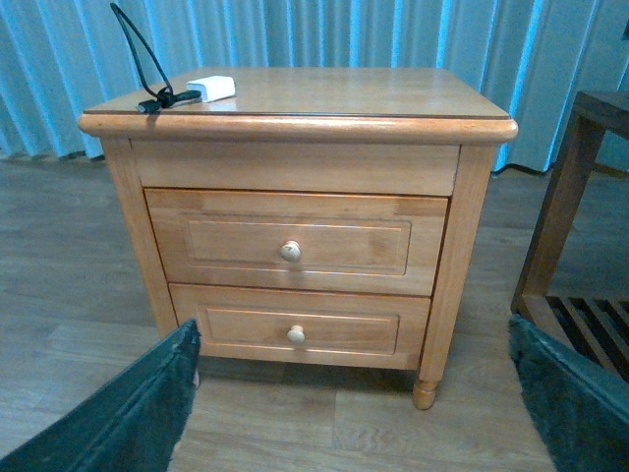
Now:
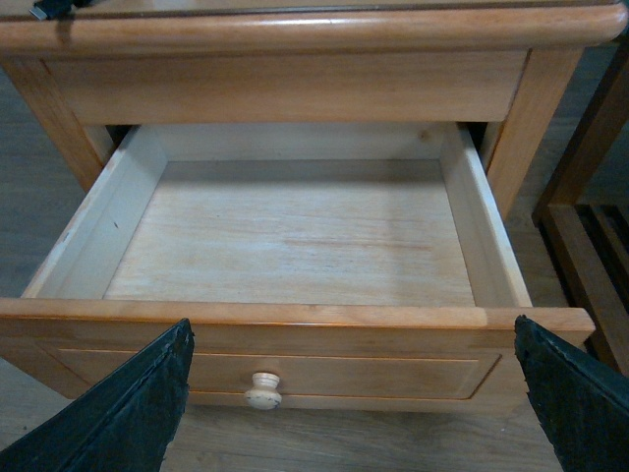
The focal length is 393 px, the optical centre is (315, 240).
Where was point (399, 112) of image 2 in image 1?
[374, 186]
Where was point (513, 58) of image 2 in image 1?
[450, 150]
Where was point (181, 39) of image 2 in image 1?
[227, 128]
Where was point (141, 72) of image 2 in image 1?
[195, 149]
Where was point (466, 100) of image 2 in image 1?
[421, 179]
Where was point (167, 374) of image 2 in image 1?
on the gripper
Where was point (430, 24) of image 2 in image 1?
[391, 125]
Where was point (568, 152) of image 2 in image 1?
[532, 248]
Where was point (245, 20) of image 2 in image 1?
[270, 118]
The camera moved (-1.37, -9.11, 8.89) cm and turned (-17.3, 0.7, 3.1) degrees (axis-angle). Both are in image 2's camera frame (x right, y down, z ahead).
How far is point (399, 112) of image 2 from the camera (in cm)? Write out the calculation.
In image 1: (374, 186)
Lens distortion: small
With the camera's turn undone = (374, 186) rotated by (17.3, -0.7, -3.1) degrees = (368, 53)
Parallax in y = 53 - 112 = -59 px
Pixels from centre = 53 - 240 = -187 px
Depth = (focal length × move down - pixels from centre × move ahead) / parallax = (393 × (-9.11) - (-187) × 8.89) / (-59) = (-3580.23 - (-1662.43)) / (-59) = -1917.8 / (-59) = 32.5 cm
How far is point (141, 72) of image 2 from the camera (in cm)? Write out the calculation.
In image 1: (195, 149)
Lens distortion: small
With the camera's turn undone = (195, 149) rotated by (17.3, -0.7, -3.1) degrees = (165, 18)
Parallax in y = 18 - 72 = -54 px
Pixels from centre = 18 - 240 = -222 px
Depth = (focal length × move down - pixels from centre × move ahead) / parallax = (393 × (-9.11) - (-222) × 8.89) / (-54) = (-3580.23 - (-1973.58)) / (-54) = -1606.65 / (-54) = 29.8 cm
